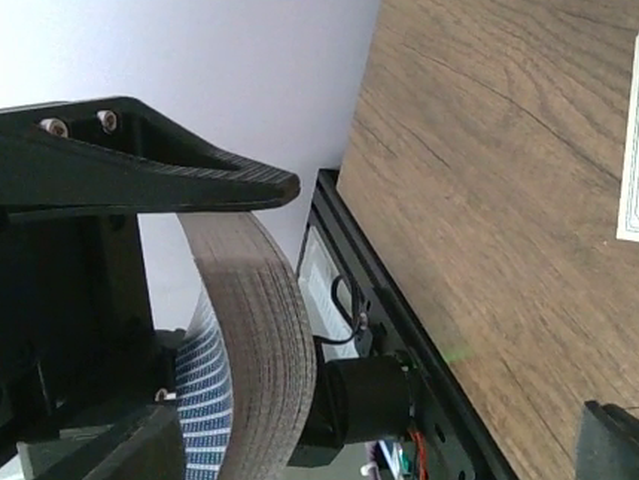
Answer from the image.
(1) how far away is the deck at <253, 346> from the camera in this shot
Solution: 4.4 in
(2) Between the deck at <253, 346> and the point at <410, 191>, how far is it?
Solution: 14.6 in
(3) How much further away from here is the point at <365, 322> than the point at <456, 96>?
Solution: 4.8 in
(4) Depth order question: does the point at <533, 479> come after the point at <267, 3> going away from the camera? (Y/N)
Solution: N
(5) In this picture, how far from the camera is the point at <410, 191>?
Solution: 18.4 in
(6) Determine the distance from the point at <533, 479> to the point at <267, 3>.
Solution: 18.4 in
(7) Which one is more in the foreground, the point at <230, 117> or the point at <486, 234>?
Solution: The point at <486, 234>
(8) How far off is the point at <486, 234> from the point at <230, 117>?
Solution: 13.4 in
